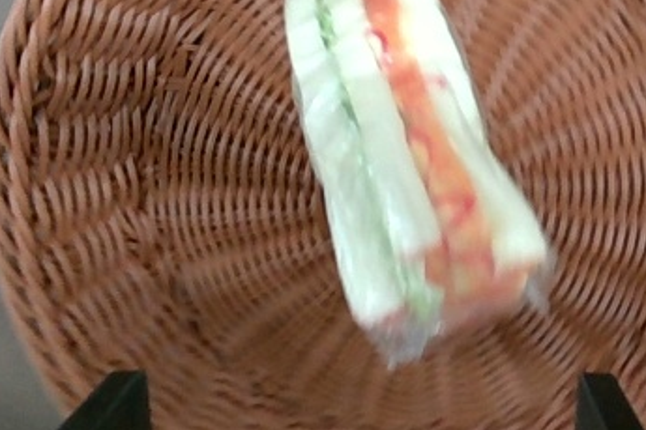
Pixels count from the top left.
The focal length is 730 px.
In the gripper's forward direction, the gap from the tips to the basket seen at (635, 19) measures 129 mm.
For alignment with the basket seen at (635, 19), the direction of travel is right.
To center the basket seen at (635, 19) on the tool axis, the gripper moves 94 mm right and 83 mm up.
